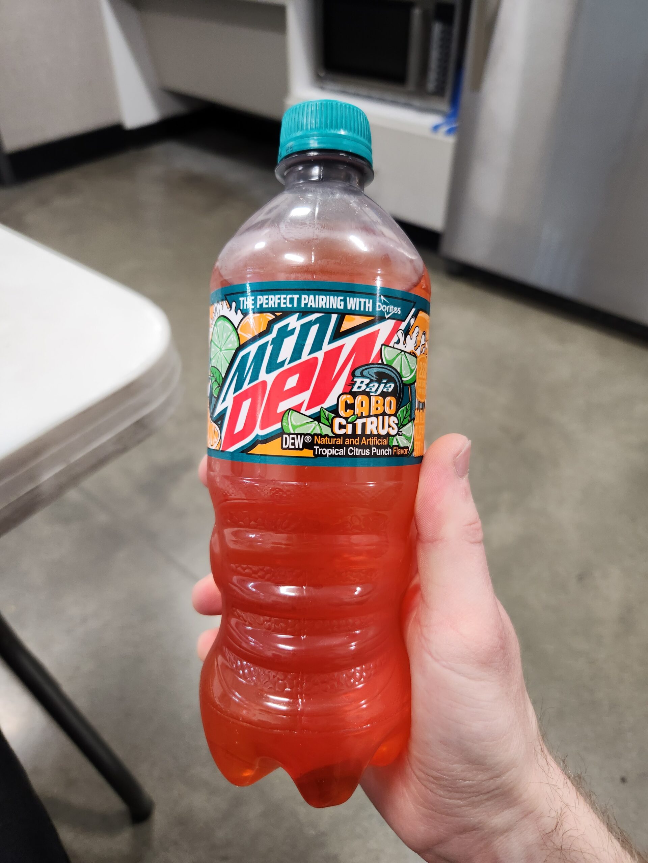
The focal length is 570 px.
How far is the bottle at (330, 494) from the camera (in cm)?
19.4
